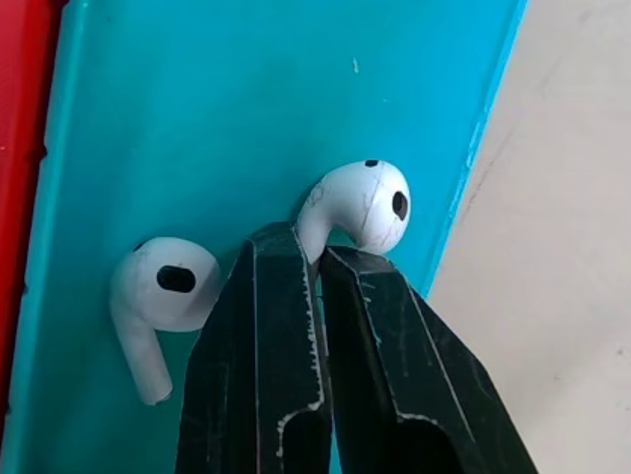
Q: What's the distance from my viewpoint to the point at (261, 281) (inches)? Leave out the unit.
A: 3.0
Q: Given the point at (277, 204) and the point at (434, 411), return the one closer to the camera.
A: point at (434, 411)
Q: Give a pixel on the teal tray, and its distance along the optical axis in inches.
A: (246, 38), 3.8 inches
